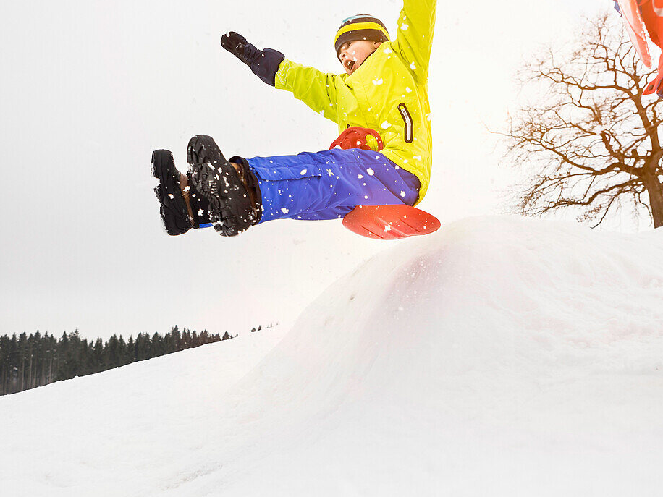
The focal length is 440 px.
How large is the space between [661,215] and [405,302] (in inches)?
333

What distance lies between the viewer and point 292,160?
6.34ft

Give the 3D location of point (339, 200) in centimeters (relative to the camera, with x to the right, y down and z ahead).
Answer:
(4, -23, 208)

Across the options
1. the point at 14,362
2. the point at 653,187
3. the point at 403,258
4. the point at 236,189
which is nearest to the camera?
the point at 236,189

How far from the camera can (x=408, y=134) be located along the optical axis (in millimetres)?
2499

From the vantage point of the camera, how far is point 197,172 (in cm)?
170

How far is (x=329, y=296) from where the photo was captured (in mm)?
3625

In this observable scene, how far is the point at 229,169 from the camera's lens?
1.68 m

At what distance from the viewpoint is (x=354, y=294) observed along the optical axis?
10.4 feet

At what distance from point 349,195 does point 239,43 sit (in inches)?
79.1

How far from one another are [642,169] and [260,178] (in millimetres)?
9860

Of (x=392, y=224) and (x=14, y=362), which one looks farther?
(x=14, y=362)

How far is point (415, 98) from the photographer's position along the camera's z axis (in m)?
2.63

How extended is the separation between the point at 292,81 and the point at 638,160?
8.74 m

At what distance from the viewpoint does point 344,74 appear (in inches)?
124

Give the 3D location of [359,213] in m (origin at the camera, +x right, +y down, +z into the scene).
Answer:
(0.16, -0.20, 2.47)

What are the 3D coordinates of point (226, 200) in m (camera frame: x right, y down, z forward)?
(-0.40, -0.18, 1.67)

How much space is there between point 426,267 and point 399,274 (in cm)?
23

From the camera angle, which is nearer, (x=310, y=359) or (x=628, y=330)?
(x=628, y=330)

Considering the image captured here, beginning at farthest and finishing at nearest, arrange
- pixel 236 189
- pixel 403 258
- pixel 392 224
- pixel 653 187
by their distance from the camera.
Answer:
pixel 653 187
pixel 403 258
pixel 392 224
pixel 236 189

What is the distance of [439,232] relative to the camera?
9.61 feet

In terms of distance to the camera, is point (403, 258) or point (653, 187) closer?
point (403, 258)

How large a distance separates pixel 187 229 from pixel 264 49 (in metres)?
2.11
